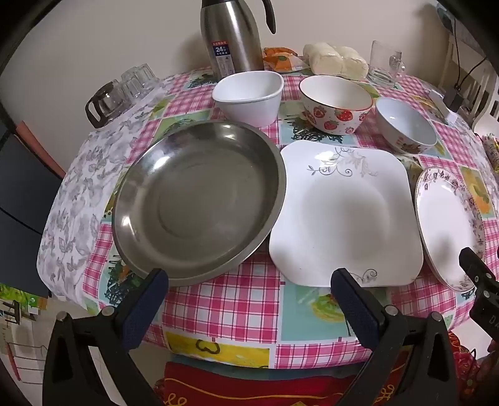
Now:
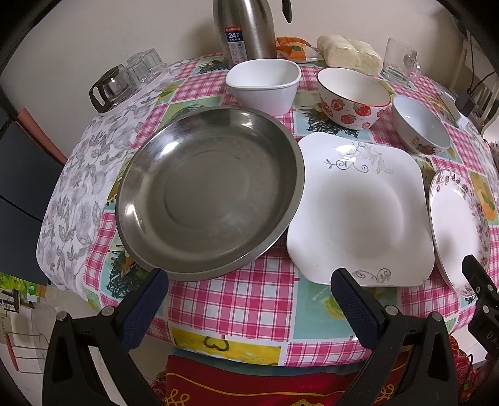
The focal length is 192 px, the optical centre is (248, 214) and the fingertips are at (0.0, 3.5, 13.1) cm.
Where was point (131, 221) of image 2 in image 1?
[126, 232]
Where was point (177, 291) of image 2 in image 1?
[170, 297]
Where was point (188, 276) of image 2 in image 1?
[180, 281]
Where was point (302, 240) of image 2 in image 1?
[287, 246]
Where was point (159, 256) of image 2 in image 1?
[153, 263]
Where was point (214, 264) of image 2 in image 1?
[204, 269]
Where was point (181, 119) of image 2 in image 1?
[172, 134]
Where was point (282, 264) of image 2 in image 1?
[268, 268]
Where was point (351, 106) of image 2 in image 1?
[333, 113]
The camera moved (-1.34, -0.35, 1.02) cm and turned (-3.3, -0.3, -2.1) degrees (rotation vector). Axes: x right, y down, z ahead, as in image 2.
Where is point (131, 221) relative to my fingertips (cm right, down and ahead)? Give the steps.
Same point in image 1: (126, 232)
Lens distortion: too large to triangulate
Depth ≈ 20.3 cm
Right of the camera ≈ -14.4 cm
Down from the camera ≈ 0.8 cm
Offset = (right, down, depth) - fingertips = (-14.4, 0.8, 20.3) - (0.0, 3.5, 13.1) = (-14.4, -2.7, 7.2) cm
Between the fingers? no
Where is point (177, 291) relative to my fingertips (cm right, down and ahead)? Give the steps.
Same point in image 1: (170, 297)
Lens distortion: too large to triangulate
Depth ≈ 17.6 cm
Right of the camera ≈ -7.4 cm
Down from the camera ≈ 7.9 cm
Offset = (right, down, depth) - fingertips = (-7.4, 7.9, 17.6) - (0.0, 3.5, 13.1) = (-7.4, 4.4, 4.5) cm
Between the fingers? no
